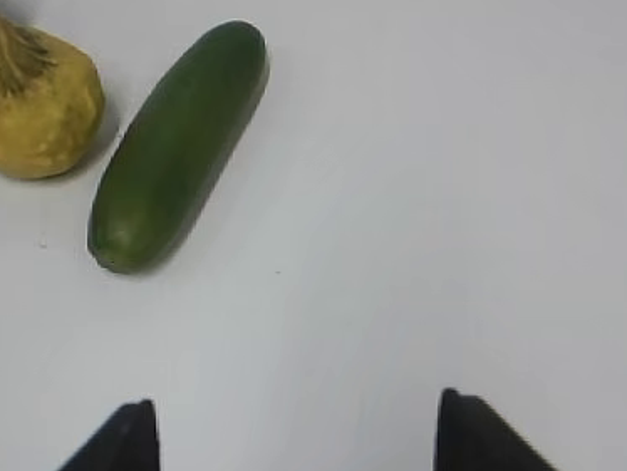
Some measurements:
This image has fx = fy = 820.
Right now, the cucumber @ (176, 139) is 12 inches from the gripper tips.
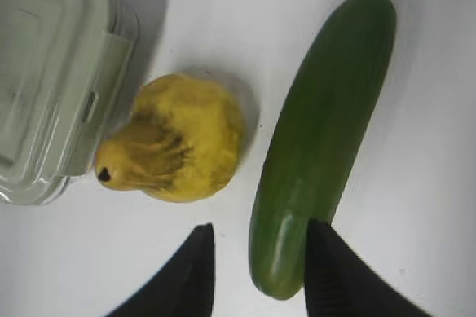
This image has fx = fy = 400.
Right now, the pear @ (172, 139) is 4 inches from the gripper tips.
